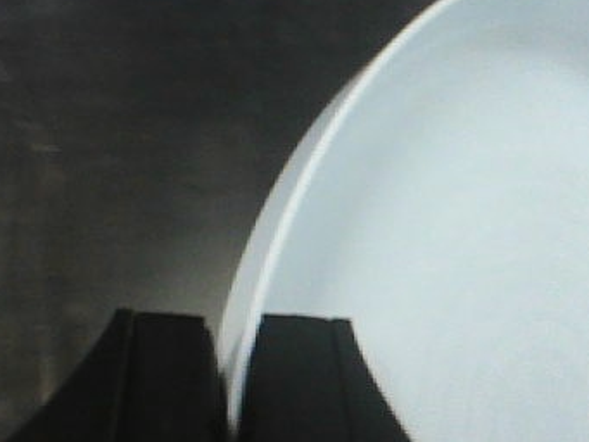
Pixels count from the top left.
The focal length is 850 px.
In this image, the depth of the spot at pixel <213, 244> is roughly 27.2 centimetres.
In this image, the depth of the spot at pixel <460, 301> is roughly 17.0 centimetres.
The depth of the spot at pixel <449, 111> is 16.5 centimetres.
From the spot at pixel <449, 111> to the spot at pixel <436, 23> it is 1.8 centimetres.
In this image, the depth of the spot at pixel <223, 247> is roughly 27.2 centimetres.
